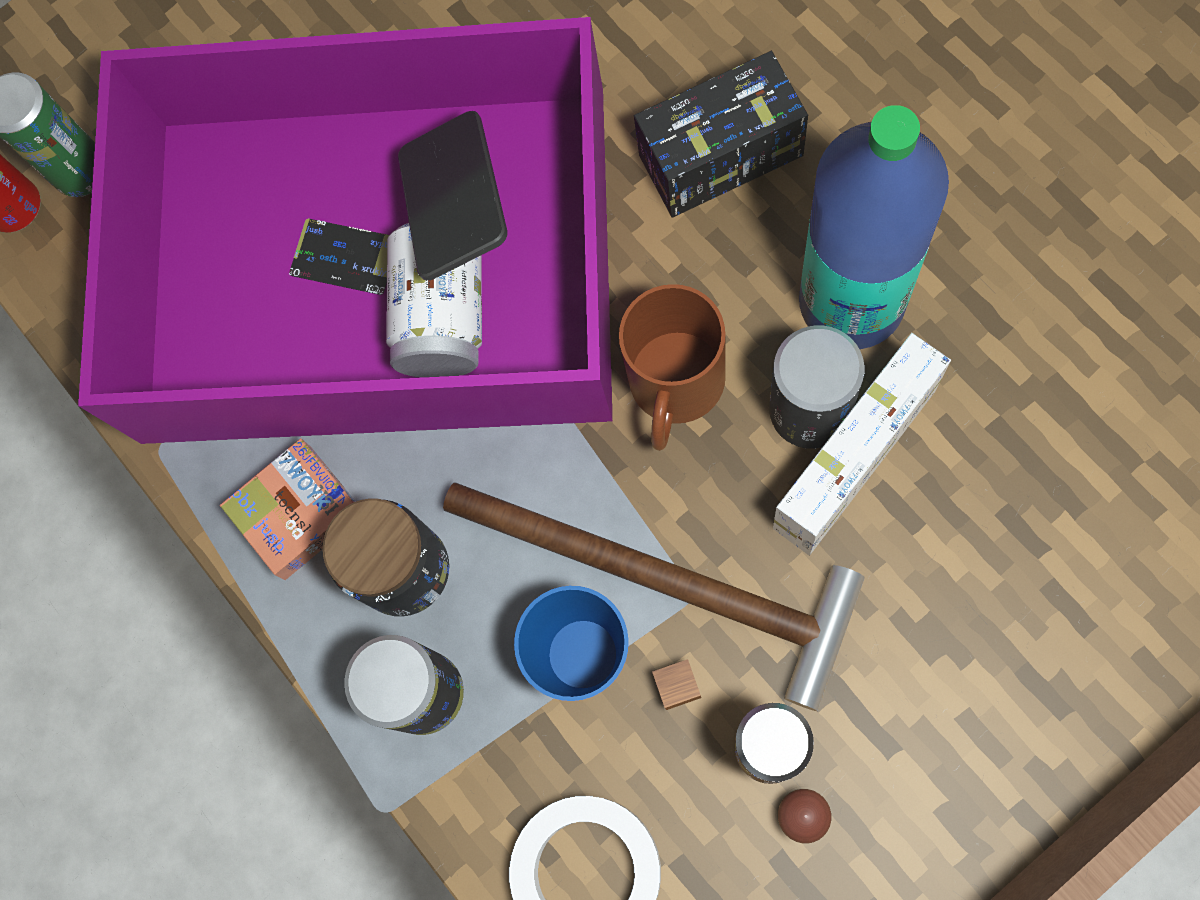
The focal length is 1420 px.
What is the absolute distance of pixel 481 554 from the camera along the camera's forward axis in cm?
115.4

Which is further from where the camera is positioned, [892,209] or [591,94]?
[591,94]

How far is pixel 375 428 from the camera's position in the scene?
46.19 inches

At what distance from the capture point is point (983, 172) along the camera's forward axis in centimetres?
119.5

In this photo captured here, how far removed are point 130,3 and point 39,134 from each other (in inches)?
8.55

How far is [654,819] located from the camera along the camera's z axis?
43.03 inches

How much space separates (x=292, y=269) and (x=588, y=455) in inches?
12.07

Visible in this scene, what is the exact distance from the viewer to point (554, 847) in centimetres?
109.4

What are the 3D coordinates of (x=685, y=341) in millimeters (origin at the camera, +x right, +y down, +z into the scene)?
(71, -90, 1178)

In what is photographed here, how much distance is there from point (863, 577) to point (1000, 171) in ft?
1.209

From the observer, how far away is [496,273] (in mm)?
1208

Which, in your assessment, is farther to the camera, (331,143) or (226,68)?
(331,143)

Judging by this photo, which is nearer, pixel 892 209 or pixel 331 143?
pixel 892 209

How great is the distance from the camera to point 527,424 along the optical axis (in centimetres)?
117.3

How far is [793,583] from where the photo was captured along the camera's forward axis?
1.127 meters

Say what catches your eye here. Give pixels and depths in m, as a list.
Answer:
- card [341,256]: 1.223 m
- jar [431,314]: 1.122 m

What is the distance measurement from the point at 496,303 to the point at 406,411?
0.137 metres

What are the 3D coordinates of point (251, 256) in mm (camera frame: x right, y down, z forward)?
(-302, -167, 1231)
